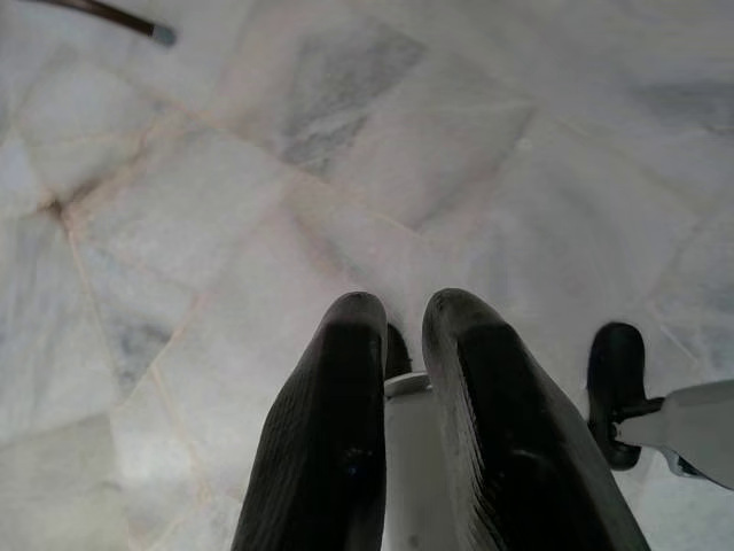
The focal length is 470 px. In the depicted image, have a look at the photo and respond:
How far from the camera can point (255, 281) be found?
684 millimetres

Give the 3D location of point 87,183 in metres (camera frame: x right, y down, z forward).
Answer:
(-0.428, -0.141, 0.706)

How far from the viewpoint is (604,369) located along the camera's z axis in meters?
0.56

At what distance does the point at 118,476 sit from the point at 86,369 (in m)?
0.16

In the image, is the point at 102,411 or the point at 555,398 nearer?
the point at 555,398

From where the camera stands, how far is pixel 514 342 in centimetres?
7.3

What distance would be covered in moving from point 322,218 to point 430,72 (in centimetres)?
26.9

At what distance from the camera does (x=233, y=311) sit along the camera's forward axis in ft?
2.24

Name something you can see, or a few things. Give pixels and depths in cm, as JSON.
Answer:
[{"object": "pale marble floor tiles", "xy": [231, 207], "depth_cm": 69.2}]

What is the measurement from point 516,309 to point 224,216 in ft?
1.46

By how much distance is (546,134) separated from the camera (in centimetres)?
67.6

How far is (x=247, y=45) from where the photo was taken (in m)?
0.70

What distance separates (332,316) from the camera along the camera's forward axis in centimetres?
8.2

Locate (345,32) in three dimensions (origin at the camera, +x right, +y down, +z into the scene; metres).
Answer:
(-0.036, -0.365, 0.700)

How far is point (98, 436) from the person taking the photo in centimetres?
68.5

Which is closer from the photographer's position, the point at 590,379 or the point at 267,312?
the point at 590,379

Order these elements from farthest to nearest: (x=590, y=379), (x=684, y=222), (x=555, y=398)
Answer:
1. (x=684, y=222)
2. (x=590, y=379)
3. (x=555, y=398)

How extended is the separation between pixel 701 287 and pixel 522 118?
0.34 m
